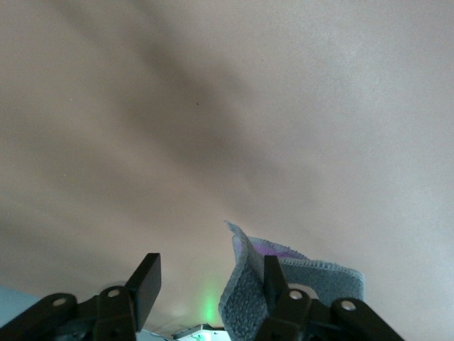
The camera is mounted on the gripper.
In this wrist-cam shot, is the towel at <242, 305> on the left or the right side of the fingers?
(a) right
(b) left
a
